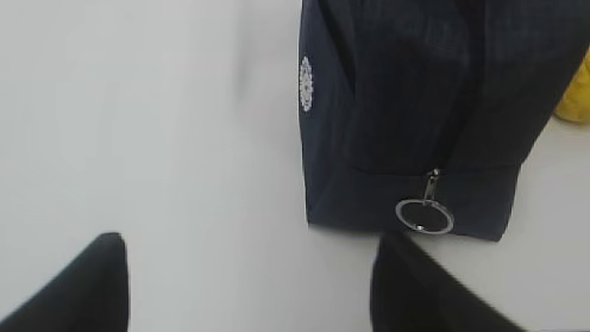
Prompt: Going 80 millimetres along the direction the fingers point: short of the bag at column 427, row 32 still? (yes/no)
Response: Yes.

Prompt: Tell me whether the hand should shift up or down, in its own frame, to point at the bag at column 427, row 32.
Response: Up.

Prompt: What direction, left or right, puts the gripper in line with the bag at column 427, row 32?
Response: Right.

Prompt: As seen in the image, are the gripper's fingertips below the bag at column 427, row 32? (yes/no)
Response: Yes.

